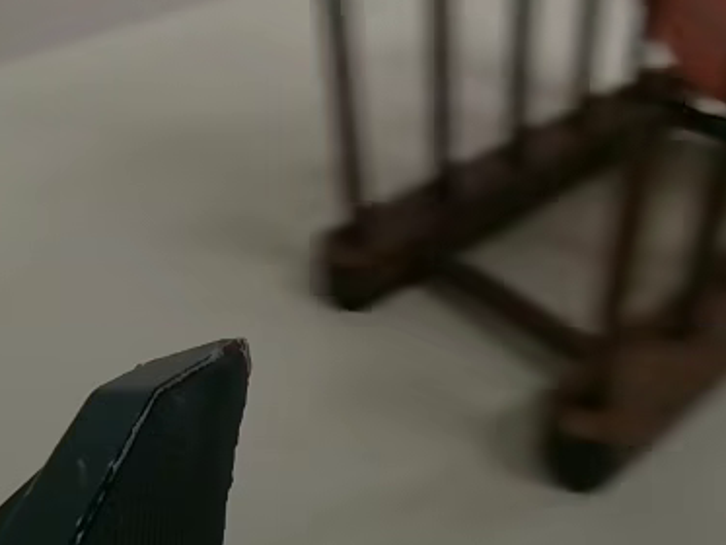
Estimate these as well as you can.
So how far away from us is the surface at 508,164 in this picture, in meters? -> ~0.277 meters
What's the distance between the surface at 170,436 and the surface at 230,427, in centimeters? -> ~1.9 centimeters
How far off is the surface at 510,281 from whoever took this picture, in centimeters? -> ~25.1 centimeters
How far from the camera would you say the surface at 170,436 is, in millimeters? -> ~78 millimeters
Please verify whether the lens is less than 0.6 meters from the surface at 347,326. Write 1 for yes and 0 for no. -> 1
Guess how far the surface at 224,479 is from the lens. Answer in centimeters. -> ~9.3 centimeters
